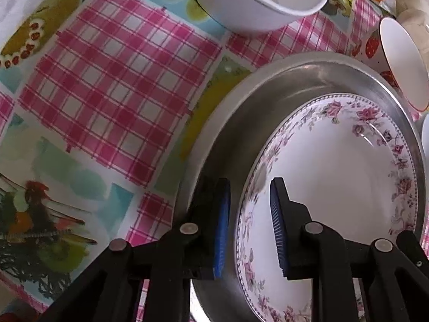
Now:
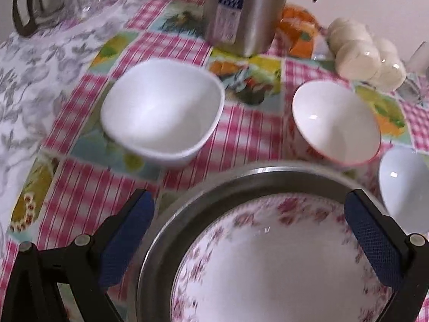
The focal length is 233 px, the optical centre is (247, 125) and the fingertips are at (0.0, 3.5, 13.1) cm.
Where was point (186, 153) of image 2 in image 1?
[297, 15]
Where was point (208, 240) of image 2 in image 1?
[299, 119]
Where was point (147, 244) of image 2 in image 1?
[235, 98]
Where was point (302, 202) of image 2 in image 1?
[380, 117]
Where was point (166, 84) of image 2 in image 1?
out of view
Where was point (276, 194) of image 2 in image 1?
[365, 98]
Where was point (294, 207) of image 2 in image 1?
[370, 119]
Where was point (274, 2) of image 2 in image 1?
out of view
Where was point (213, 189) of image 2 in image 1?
[316, 64]
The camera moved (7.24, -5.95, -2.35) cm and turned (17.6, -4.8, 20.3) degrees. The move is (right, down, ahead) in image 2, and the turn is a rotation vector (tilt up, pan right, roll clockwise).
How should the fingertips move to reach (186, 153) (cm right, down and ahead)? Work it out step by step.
Match in image 1: (297, 15)
Lens distortion: noticeable, but triangulation still works here
With the camera's turn undone = (297, 15) rotated by (-17.6, 4.8, -20.3) degrees = (285, 79)
Disparity in x = 285 - 186 = 99 px
Pixels from centre = 285 - 247 = 38 px
Depth = (focal length · move right - pixels from centre · move ahead) / disparity = (233 · 7.24 - 38 · (-2.35)) / 99 = (1686.92 - (-89.3)) / 99 = 1776.22 / 99 = 17.9 cm
Right of the camera = (x - centre x) · depth / focal length = (186 - 247) · 17.9 / 233 = -4.7 cm
Down from the camera = (y - centre y) · depth / focal length = (153 - 125) · 17.9 / 233 = 2.2 cm
From the fingertips = (right, down, depth) - fingertips = (-4.7, 2.2, 17.9) - (0.0, 3.5, 13.1) = (-4.7, -1.3, 4.8) cm
Between the fingers? no
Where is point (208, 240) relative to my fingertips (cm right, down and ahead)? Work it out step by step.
Match in image 1: (299, 119)
Lens distortion: noticeable, but triangulation still works here
With the camera's turn undone = (299, 119) rotated by (-17.6, 4.8, -20.3) degrees = (329, 169)
Disparity in x = 329 - 208 = 121 px
Pixels from centre = 329 - 247 = 82 px
Depth = (focal length · move right - pixels from centre · move ahead) / disparity = (233 · 7.24 - 82 · (-2.35)) / 121 = (1686.92 - (-192.7)) / 121 = 1879.62 / 121 = 15.5 cm
Right of the camera ≈ -2.9 cm
Down from the camera ≈ 8.4 cm
From the fingertips = (right, down, depth) - fingertips = (-2.9, 8.4, 15.5) - (0.0, 3.5, 13.1) = (-2.9, 4.9, 2.4) cm
Between the fingers? no
